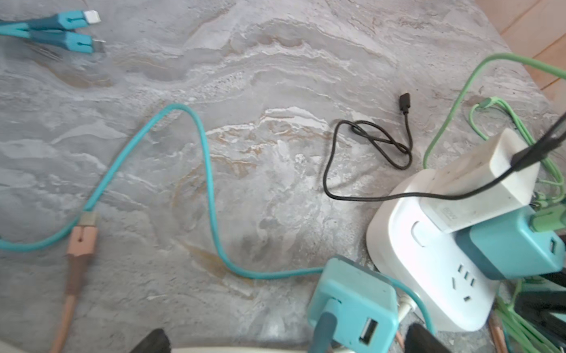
Pixel (x=51, y=57) lies at roughly 18.3 cm from the camera.
In this photo, of pixel (x=382, y=156) and pixel (x=139, y=79), the more distant one is pixel (x=382, y=156).
Of the pair pixel (x=503, y=188) and pixel (x=281, y=105), the one farther out is pixel (x=281, y=105).
Along the camera's viewing axis, pixel (x=357, y=192) is 23.0 cm out.
The depth of pixel (x=323, y=111) is 25.3 cm.
